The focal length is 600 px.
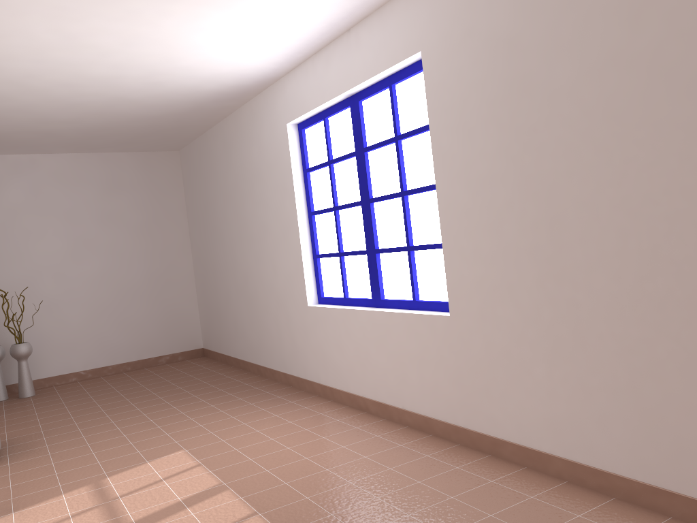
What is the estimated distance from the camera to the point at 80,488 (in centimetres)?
330

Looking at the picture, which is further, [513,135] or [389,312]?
[389,312]

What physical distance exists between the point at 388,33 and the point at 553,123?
51.9 inches

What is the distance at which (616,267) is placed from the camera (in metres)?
2.37

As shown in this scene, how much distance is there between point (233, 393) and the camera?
5.17 meters

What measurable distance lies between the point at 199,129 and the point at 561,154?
14.7ft

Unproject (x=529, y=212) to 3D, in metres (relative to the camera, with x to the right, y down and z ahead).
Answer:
(0.81, -0.22, 2.72)

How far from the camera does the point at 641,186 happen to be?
2241 millimetres

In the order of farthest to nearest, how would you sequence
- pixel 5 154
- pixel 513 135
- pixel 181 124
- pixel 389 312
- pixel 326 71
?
pixel 5 154 > pixel 181 124 > pixel 326 71 > pixel 389 312 > pixel 513 135

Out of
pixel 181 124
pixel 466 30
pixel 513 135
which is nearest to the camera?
pixel 513 135

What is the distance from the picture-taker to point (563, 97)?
249 centimetres

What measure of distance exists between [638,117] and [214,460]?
2.81m

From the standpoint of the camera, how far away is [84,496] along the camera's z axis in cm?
318

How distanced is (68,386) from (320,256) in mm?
3482

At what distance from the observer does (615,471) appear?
2480 millimetres

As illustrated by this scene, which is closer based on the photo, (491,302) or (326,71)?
(491,302)

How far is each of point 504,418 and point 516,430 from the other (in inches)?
3.3

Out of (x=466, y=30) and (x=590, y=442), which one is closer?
(x=590, y=442)

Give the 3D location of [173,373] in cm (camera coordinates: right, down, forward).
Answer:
(-185, 119, 641)

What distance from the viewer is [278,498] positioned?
287 cm

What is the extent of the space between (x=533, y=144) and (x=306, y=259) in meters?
2.45

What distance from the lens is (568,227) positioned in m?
2.54

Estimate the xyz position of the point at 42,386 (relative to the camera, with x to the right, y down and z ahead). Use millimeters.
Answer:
(-3269, 1334, 6449)
